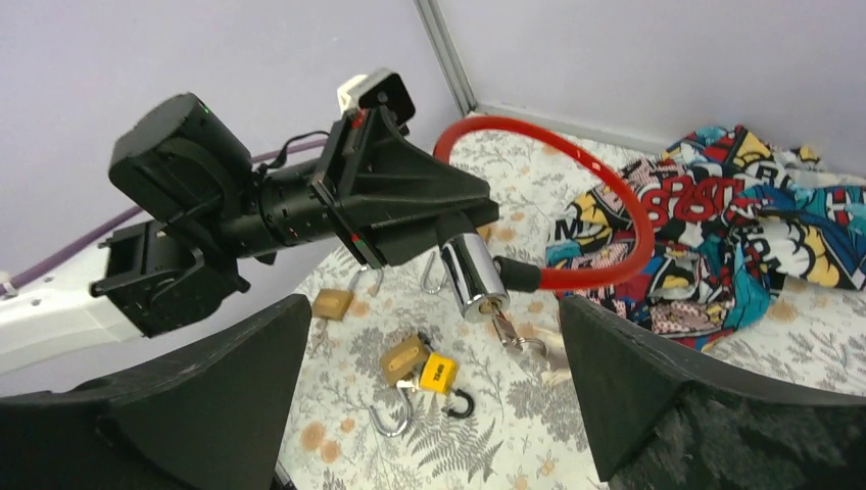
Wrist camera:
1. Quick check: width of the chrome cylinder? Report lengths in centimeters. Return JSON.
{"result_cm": 2.4}
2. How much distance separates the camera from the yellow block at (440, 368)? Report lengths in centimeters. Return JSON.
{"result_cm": 57.4}
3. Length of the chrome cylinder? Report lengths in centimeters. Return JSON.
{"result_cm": 4.6}
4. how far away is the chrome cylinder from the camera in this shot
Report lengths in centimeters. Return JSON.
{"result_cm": 21.9}
